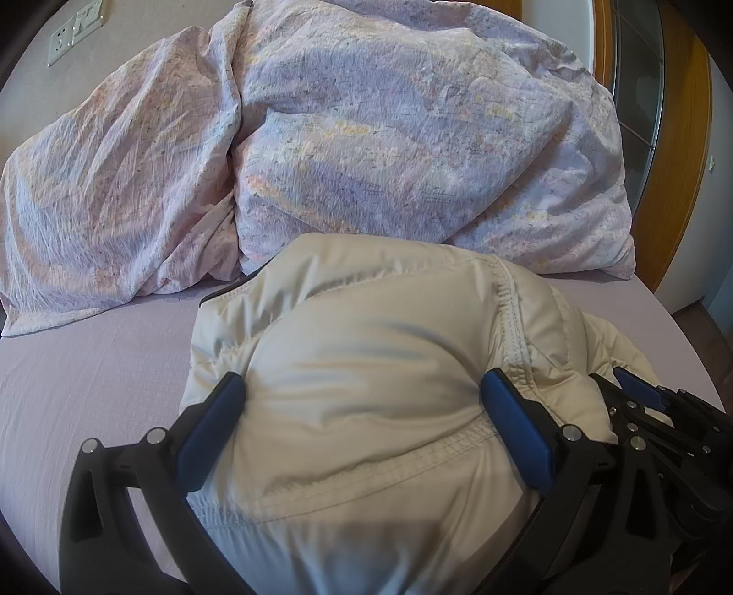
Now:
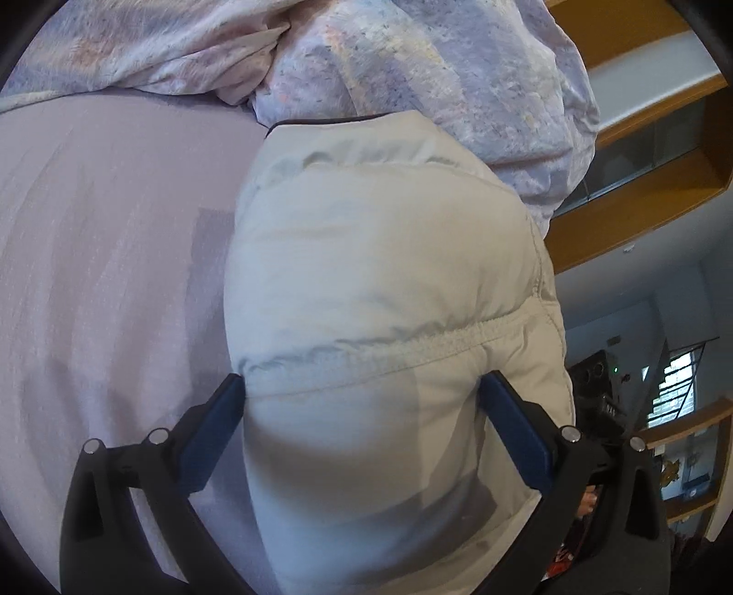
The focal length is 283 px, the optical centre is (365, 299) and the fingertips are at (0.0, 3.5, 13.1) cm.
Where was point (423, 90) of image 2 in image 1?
[367, 169]
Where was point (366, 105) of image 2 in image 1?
[328, 221]
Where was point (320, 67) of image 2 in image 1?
[264, 215]
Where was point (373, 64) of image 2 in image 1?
[302, 182]
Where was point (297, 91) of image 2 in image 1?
[262, 246]
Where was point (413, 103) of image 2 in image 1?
[369, 189]
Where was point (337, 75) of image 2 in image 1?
[281, 213]
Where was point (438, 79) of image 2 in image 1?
[375, 147]
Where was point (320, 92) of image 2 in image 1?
[279, 236]
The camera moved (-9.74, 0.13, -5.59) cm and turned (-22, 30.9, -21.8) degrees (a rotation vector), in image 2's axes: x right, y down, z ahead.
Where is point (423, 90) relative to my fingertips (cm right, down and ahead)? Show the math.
In image 1: (367, 169)
Lens distortion: too large to triangulate
Estimated depth ≈ 20.5 cm
Right of the camera ≈ 5.5 cm
Down from the camera ≈ -19.4 cm
Offset = (right, down, depth) - fingertips = (5.5, -19.4, 20.5) - (0.0, 3.5, 13.1) = (5.5, -22.9, 7.4) cm
Between the fingers? no
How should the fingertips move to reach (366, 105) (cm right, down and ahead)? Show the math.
In image 1: (328, 221)
Lens distortion: noticeable, but triangulation still works here
With the camera's turn undone = (328, 221) rotated by (22, -30.9, 21.8) degrees = (191, -13)
Disparity in x = 191 - 366 = -175 px
Pixels from centre = 191 - 365 = -174 px
Depth = (focal length × move right - pixels from centre × move ahead) / disparity = (283 × (-9.74) - (-174) × (-5.59)) / (-175) = (-2756.42 - 972.66) / (-175) = -3729.08 / (-175) = 21.3 cm
Right of the camera ≈ 0.1 cm
Down from the camera ≈ -17.7 cm
Offset = (right, down, depth) - fingertips = (0.1, -17.7, 21.3) - (0.0, 3.5, 13.1) = (0.1, -21.2, 8.2) cm
Between the fingers? no
